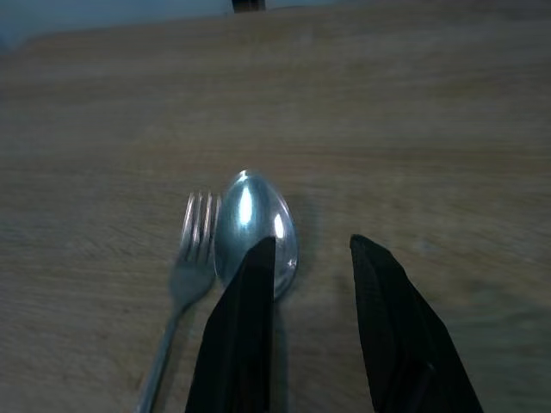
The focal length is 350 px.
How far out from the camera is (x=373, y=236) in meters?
0.14

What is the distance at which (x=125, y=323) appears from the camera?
5.06 inches

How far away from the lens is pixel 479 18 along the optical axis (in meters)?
0.26

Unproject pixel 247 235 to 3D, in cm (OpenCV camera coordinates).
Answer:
(-1.0, 1.2, 12.8)

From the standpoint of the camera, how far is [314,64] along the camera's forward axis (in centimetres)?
25.4

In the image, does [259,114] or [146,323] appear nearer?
[146,323]

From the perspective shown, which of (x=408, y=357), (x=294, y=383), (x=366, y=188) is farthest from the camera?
(x=366, y=188)

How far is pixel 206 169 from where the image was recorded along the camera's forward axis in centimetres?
19.0

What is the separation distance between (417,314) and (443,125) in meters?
0.14

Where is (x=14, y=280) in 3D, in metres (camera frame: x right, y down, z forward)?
(-0.114, 0.034, 0.150)

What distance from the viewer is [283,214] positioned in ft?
0.43

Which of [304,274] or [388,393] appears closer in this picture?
[388,393]

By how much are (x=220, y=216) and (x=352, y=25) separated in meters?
0.23

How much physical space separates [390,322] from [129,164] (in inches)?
7.03

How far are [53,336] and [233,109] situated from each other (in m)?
0.16

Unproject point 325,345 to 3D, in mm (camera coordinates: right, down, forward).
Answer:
(16, 45, 110)

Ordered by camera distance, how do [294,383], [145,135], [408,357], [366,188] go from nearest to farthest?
1. [408,357]
2. [294,383]
3. [366,188]
4. [145,135]

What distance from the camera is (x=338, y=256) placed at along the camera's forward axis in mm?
137

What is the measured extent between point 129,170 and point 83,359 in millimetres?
108

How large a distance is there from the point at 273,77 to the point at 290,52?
0.133 ft

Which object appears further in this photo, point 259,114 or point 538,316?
point 259,114

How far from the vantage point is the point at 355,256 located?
97 mm

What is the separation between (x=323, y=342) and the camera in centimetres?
11.1
